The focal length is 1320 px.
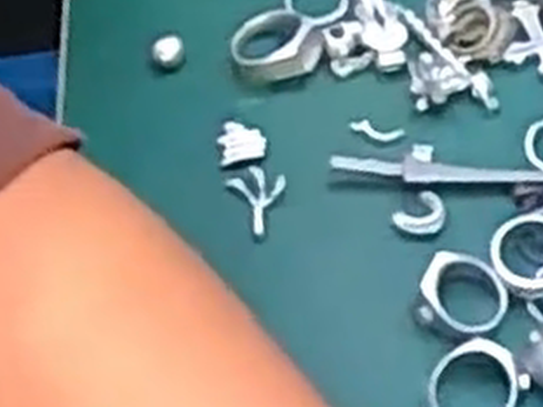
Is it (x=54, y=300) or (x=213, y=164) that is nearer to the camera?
(x=54, y=300)

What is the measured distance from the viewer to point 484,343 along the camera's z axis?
34.8 centimetres

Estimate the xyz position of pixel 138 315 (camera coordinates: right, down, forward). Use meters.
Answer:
(-0.030, 0.025, 0.295)

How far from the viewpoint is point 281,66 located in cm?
40.5

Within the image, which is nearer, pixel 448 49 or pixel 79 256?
pixel 79 256

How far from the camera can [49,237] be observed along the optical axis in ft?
1.002

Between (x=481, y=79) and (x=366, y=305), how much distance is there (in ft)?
0.280

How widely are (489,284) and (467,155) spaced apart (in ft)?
0.154

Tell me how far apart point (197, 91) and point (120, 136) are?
0.091 feet

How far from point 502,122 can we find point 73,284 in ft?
0.510

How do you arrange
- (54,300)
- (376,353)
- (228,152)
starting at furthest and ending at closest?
(228,152)
(376,353)
(54,300)

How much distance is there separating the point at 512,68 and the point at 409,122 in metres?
0.038

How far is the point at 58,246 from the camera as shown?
0.305m

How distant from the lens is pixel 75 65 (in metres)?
0.421

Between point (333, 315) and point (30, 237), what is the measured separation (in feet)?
0.317

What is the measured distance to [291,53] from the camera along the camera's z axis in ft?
1.341

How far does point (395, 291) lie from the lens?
0.364 meters

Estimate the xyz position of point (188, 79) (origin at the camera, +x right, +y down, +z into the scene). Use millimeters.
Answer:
(-26, -39, 412)

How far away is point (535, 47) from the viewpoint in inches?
16.02

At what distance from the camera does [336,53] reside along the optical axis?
16.16 inches

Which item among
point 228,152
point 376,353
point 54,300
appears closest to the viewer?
point 54,300

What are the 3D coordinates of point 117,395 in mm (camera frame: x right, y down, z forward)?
(-33, 41, 283)
